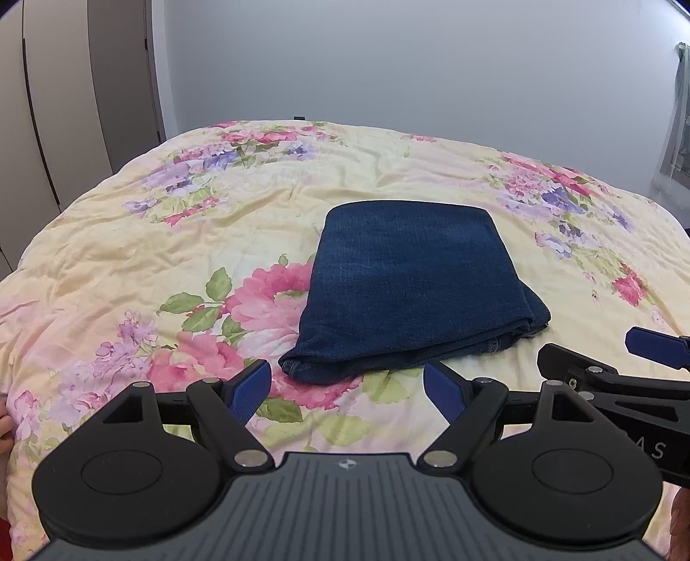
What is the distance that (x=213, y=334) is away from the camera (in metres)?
0.327

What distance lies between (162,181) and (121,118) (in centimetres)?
207.0

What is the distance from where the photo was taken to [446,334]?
0.310 meters

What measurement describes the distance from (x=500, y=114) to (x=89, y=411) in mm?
2104

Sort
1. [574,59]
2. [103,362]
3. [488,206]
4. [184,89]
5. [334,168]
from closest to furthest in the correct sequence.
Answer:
[103,362] → [488,206] → [334,168] → [574,59] → [184,89]

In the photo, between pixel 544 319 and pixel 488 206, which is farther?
pixel 488 206

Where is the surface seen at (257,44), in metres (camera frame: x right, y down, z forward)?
(-0.629, -1.711, 1.708)

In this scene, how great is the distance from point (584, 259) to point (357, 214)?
40.2 centimetres

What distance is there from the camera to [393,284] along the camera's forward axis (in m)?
0.348

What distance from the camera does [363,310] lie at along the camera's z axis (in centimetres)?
32.7

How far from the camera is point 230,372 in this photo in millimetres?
297

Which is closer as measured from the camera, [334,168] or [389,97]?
[334,168]

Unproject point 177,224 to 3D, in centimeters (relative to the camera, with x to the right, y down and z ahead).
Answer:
(-27.4, -10.4, 46.2)

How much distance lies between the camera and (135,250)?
1.367ft

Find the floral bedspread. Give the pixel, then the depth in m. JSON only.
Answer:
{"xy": [173, 242], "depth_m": 0.427}

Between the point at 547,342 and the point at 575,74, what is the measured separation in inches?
74.36

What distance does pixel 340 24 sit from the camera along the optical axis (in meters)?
1.488

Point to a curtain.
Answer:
[677, 121]

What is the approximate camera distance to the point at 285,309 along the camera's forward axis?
14.22 inches
